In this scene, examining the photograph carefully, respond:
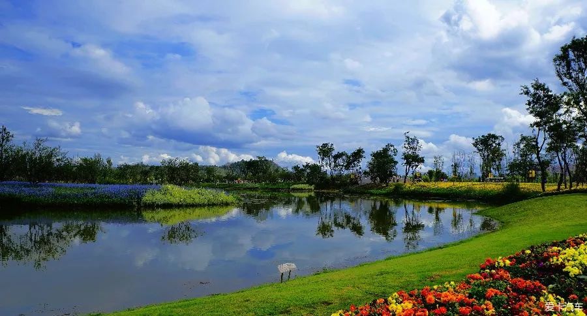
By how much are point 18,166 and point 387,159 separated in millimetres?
66474

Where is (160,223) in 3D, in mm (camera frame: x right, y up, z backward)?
(-10511, -5191, -27359)

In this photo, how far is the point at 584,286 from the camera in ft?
19.2

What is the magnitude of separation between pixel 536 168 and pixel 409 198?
1162 inches

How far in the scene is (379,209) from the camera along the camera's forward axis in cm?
4078

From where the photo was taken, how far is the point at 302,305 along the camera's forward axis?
8.41 m

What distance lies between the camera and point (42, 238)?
2067cm

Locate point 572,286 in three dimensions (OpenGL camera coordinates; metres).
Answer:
(4.74, -2.19, -5.88)

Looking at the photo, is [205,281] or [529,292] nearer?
[529,292]

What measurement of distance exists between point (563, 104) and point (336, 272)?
134 feet

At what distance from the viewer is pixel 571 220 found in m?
20.0

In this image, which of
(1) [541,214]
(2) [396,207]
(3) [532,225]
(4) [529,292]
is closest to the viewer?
(4) [529,292]

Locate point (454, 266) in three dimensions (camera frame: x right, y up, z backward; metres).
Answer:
(4.98, -3.35, -10.66)

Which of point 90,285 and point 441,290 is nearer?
point 441,290

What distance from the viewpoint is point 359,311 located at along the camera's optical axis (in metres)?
6.10

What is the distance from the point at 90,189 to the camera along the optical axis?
4038 cm

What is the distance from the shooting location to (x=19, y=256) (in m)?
16.5

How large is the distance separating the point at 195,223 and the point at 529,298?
2521 centimetres

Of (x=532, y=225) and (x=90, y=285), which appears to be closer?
(x=90, y=285)

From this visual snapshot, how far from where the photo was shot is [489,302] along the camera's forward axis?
5273mm

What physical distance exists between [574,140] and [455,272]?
42991 millimetres

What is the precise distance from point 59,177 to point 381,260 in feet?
217

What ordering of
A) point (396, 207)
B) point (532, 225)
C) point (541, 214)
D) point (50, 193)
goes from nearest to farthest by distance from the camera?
point (532, 225) → point (541, 214) → point (50, 193) → point (396, 207)
